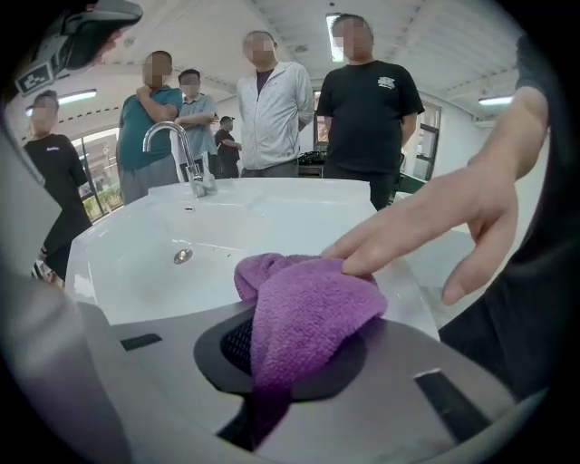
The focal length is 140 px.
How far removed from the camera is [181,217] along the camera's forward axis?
0.40m

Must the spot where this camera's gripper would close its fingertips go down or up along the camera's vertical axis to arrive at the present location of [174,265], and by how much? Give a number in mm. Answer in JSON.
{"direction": "down", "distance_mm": 48}

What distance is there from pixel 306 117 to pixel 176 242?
0.95 metres

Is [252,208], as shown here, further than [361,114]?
No

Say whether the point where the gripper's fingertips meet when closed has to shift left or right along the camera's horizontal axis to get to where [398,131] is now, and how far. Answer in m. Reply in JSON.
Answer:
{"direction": "right", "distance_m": 0.532}

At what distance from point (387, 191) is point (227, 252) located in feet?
2.59

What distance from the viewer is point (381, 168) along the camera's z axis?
0.55 metres

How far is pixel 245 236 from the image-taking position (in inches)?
13.90

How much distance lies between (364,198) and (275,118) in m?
0.63

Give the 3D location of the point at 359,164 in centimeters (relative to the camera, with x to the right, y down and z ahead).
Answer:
(34.8, -32.0, 57.1)

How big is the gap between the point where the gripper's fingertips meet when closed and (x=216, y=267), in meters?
0.28

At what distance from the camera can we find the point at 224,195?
38.9 centimetres

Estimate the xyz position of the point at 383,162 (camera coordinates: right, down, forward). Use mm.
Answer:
(467, -330, 535)

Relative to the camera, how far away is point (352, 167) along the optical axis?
58.7cm

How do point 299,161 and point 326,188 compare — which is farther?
point 299,161

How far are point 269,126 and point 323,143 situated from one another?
3.37m

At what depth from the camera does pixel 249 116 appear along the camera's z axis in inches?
23.04

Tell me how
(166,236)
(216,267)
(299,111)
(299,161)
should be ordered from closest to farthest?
(216,267) < (166,236) < (299,111) < (299,161)

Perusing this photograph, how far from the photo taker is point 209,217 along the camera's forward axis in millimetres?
370

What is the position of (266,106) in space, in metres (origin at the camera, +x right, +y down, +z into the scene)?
(-0.100, -0.630, 0.543)

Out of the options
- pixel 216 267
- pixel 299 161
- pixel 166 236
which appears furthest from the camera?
pixel 299 161

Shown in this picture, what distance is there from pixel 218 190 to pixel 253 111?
0.50m

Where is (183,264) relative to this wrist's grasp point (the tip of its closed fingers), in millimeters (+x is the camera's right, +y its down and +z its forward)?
(-294, 43, 231)

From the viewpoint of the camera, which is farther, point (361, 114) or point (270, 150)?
point (270, 150)

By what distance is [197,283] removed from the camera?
289 millimetres

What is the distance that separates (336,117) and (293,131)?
10.45 inches

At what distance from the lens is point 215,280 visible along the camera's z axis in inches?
11.61
